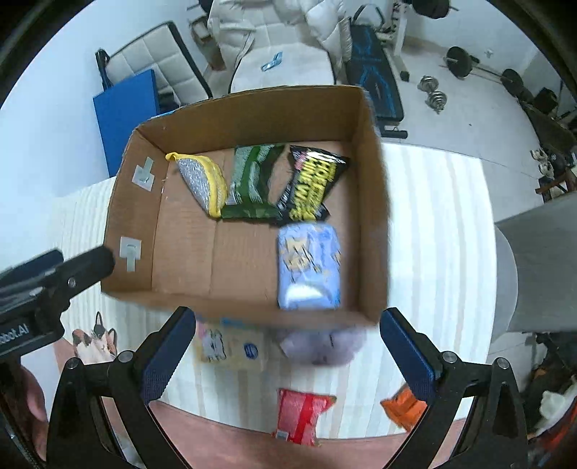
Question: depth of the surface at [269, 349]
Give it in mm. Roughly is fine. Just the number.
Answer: 281

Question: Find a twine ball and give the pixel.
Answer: twine ball not found

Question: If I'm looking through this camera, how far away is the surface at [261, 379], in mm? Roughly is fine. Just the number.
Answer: 276

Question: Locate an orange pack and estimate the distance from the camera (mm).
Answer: [402, 406], 216 millimetres

